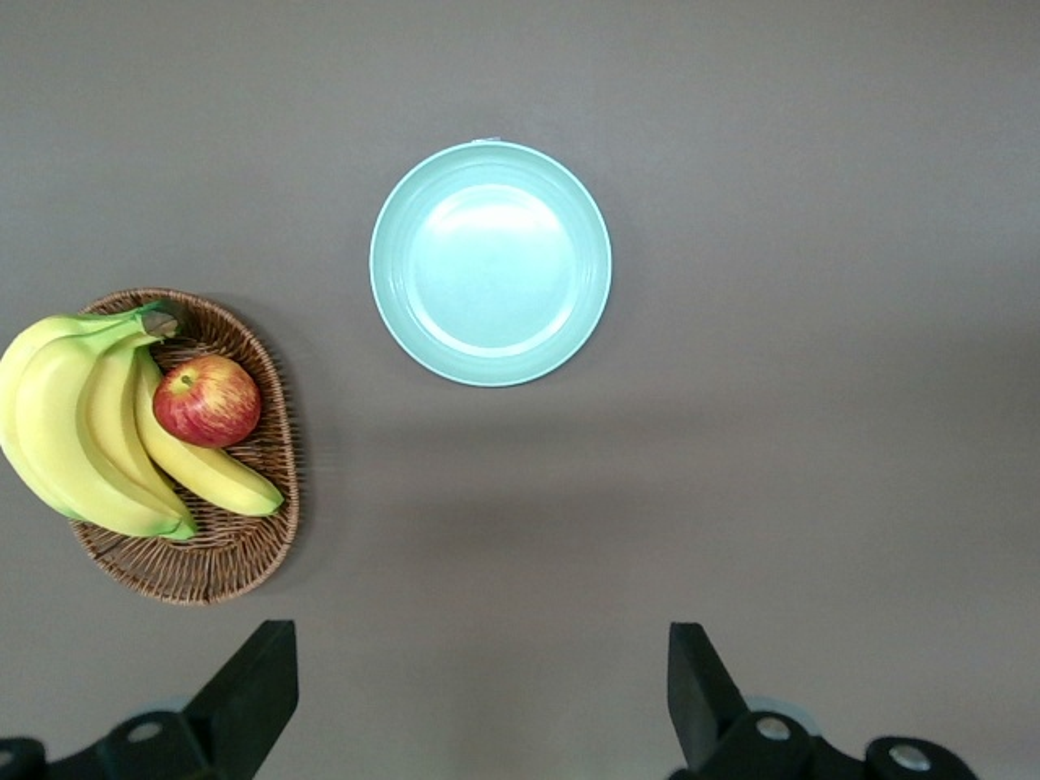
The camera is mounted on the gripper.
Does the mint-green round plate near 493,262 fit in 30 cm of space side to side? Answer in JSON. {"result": true}
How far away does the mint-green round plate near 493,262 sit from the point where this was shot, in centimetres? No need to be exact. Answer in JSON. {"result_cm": 53}
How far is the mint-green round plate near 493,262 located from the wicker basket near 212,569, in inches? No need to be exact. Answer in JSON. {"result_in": 15}
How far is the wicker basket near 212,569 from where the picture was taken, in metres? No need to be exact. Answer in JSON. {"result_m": 0.57}
